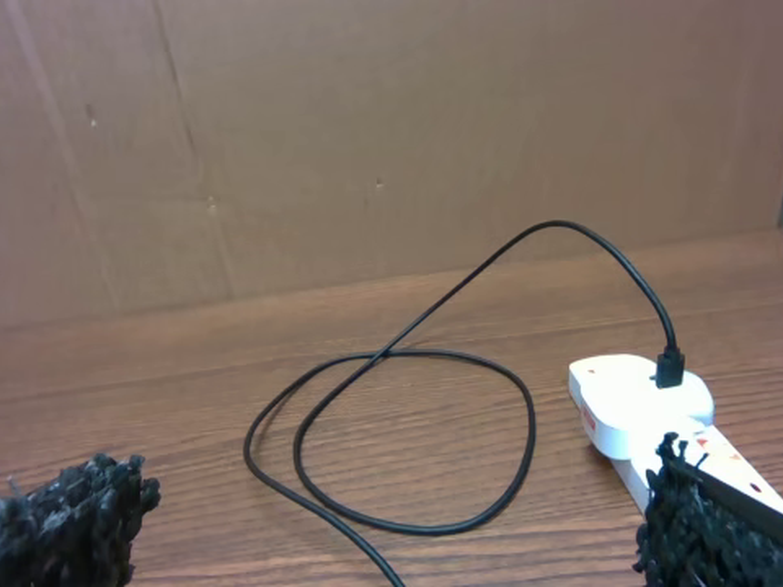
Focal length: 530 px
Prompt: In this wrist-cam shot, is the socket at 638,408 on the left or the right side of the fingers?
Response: right

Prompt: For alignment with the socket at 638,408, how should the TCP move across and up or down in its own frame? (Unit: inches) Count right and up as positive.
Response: [5.3, -4.4]

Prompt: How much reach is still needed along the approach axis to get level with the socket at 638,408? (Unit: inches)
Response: 6.7

